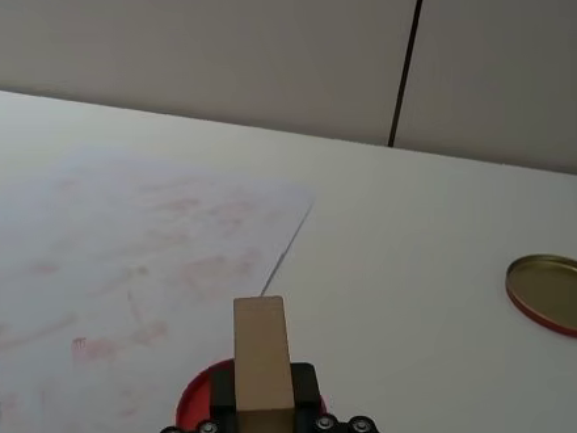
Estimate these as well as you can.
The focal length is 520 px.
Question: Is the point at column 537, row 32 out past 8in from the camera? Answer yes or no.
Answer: yes

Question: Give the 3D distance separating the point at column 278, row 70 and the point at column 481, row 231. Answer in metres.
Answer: approx 0.208m

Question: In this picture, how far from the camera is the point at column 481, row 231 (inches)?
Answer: Close to 14.1in.

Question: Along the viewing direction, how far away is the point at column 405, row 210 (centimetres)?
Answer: 37.1cm, roughly.

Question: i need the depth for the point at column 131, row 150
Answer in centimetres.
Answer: Looks like 41.4cm.

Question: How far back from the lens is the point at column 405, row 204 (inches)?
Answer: It's about 15.0in away.

